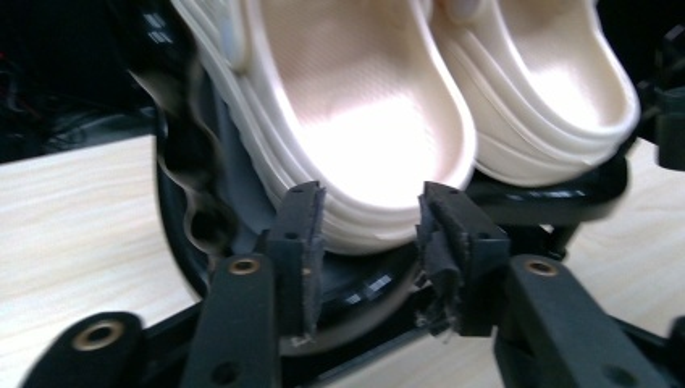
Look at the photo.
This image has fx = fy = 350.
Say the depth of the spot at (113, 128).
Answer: About 156.5 cm.
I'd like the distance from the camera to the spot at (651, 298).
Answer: Estimated at 27.3 cm.
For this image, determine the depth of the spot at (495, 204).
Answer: Around 18.6 cm.
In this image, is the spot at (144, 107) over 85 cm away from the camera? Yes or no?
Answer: Yes.
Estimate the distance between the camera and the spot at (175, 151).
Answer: That's 9.2 cm.
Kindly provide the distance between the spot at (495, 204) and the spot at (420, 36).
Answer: My estimate is 9.4 cm.
